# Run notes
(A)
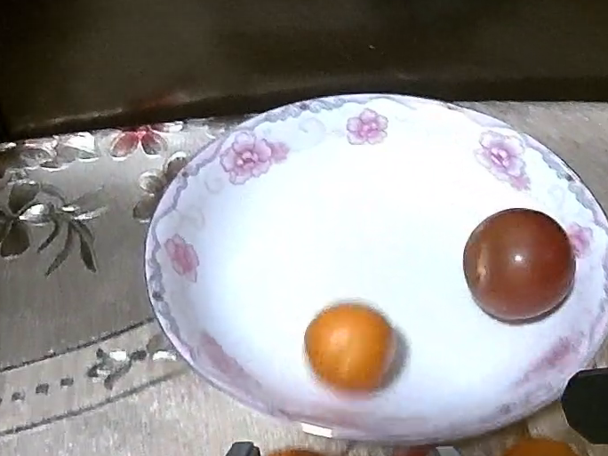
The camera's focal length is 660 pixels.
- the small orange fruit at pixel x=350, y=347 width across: 0.030 m.
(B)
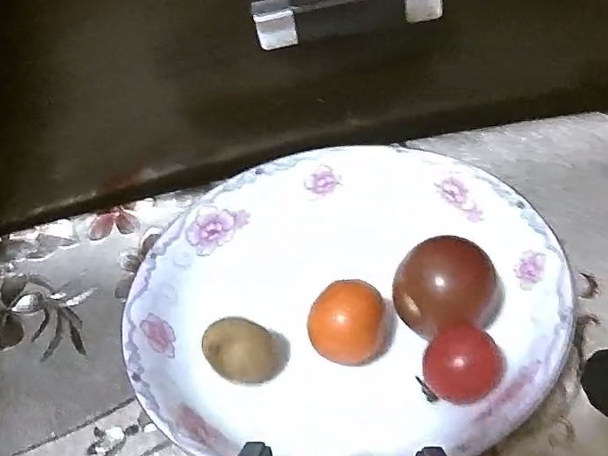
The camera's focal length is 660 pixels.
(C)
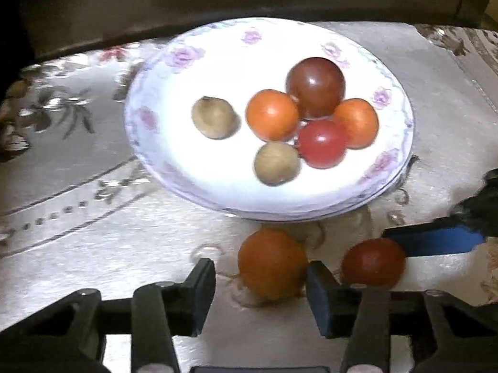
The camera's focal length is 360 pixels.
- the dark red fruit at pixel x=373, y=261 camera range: 0.156 m.
